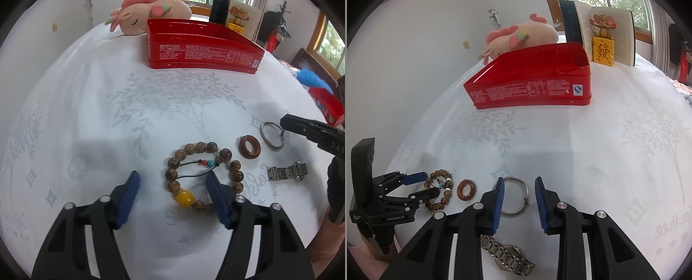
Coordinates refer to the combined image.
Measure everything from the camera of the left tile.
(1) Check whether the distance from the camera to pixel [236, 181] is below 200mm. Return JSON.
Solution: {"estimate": true}
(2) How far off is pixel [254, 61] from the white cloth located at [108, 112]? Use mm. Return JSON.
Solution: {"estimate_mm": 300}
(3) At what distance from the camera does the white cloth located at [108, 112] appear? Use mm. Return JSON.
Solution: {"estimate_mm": 155}
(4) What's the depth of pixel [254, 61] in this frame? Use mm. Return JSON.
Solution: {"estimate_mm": 208}
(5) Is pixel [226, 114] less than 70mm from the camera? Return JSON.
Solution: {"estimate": false}
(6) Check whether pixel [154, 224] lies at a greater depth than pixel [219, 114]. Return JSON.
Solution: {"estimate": false}
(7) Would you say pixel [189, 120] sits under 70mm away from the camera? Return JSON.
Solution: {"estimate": false}
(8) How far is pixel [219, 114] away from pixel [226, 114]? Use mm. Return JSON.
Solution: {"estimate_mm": 11}
